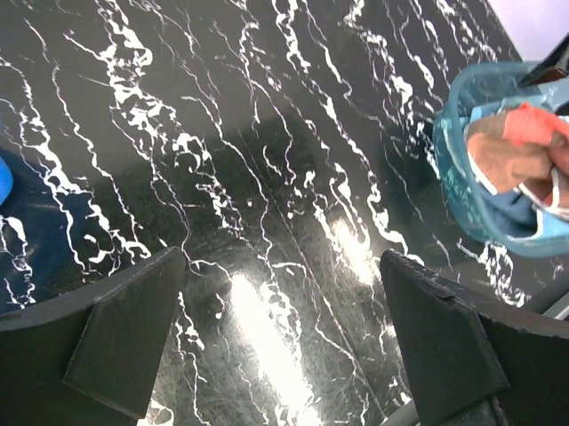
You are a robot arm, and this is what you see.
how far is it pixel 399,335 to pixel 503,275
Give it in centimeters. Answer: 43.7 centimeters
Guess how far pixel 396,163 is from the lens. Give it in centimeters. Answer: 46.4 centimeters
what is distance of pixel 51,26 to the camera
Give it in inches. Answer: 14.7 inches
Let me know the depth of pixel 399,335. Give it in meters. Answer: 0.128 meters
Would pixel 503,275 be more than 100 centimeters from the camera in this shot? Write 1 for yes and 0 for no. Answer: 0
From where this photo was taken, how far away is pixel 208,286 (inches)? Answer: 14.3 inches
